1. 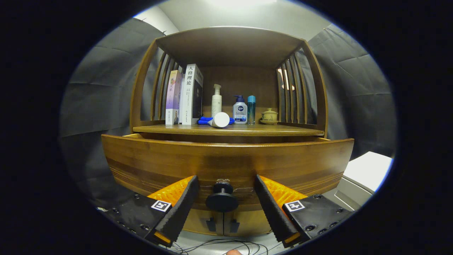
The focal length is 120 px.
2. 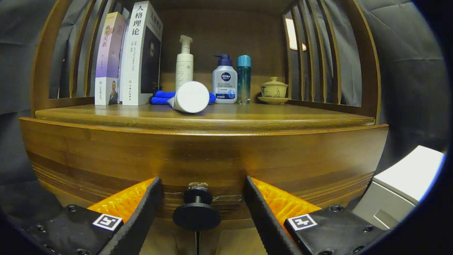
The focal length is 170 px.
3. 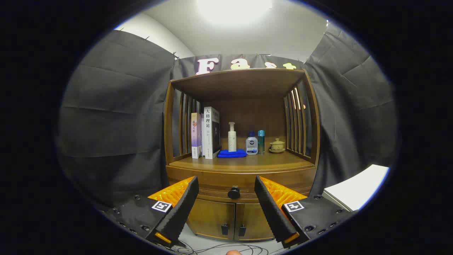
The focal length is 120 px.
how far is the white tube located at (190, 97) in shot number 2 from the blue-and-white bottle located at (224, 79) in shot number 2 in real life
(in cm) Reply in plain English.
It comes to 23.6 cm.

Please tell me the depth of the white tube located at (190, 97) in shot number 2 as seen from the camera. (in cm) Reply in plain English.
17.4 cm or so.

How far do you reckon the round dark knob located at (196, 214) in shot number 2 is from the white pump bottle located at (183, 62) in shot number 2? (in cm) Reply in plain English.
It's about 36.9 cm.

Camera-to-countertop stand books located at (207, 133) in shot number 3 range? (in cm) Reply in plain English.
It's 50.9 cm away.

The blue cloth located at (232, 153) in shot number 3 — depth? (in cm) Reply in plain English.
Maybe 53.1 cm.

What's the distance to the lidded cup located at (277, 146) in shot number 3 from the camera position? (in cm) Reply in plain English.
Approximately 56.4 cm.

